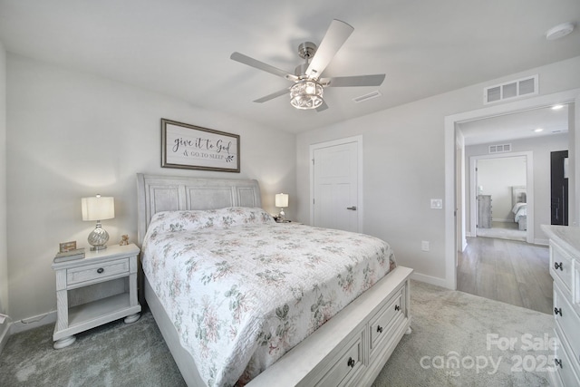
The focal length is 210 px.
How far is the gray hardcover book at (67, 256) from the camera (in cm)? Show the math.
Opposite edges: (54, 258), (85, 253)
Physical size: about 26.5 cm
Size in the image = sqrt((85 - 54)^2 + (258 - 253)^2) = 31 px
Depth = focal length * physical size / size in the image = 210 * 26.5 / 31 = 179.5 cm
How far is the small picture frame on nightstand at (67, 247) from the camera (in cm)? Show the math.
Opposite edges: (59, 248), (76, 245)
Physical size: about 15.9 cm
Size in the image = sqrt((76 - 59)^2 + (248 - 245)^2) = 17 px
Depth = focal length * physical size / size in the image = 210 * 15.9 / 17 = 196.4 cm
